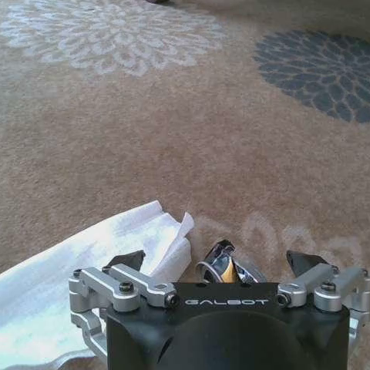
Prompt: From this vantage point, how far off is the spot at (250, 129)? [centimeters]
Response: Around 41.8 cm.

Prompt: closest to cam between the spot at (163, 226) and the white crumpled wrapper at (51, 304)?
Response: The white crumpled wrapper at (51, 304).

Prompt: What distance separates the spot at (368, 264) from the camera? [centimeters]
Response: Around 28.4 cm.

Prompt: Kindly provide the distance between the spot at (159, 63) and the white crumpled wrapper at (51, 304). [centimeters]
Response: Around 43.1 cm.

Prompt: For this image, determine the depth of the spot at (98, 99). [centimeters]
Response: Around 44.7 cm.

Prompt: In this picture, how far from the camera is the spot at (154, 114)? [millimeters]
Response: Around 430 mm.

